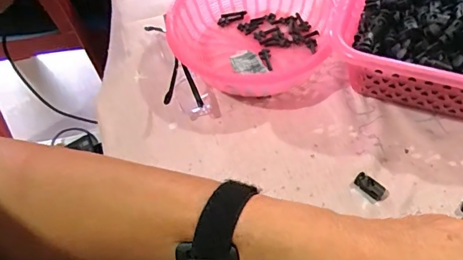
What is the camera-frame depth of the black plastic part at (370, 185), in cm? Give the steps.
Edge pixels: (356, 176), (384, 198)
True size across the view ≈ 3.0 cm
Size in the image = √((384 - 356)² + (198 - 176)²) = 36 px
Focal length ≈ 440 px
Distance = focal length × true size / size in the image = 440 × 3.0 / 36 = 36.7 cm
